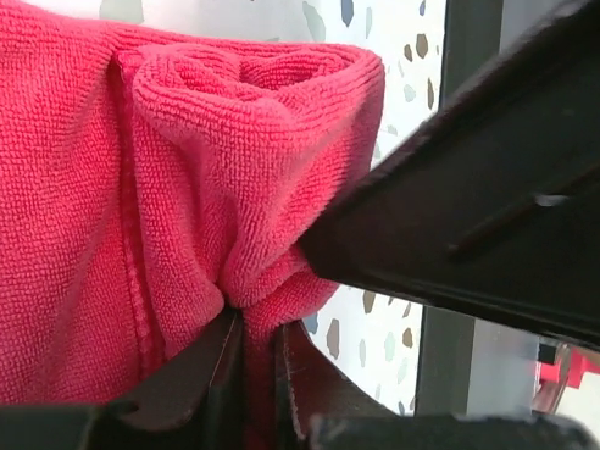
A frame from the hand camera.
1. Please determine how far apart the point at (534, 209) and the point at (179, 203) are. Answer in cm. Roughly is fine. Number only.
7
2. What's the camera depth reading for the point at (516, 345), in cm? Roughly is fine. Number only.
59
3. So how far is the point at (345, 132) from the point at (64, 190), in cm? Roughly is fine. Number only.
6
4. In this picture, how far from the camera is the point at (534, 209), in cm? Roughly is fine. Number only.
9
